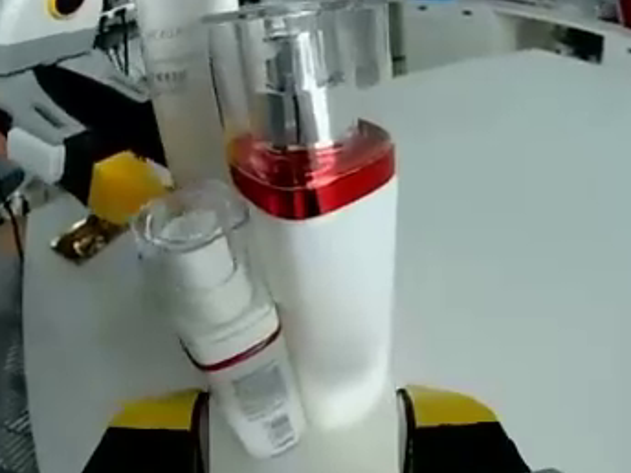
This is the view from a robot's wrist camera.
how wide would u say the small bottle at 188,231 is
(in centimeters)
Approximately 2.7 cm
How far is the small bottle at 188,231 from me, looking through this camera? (in centimeters)
Approximately 8.7 cm
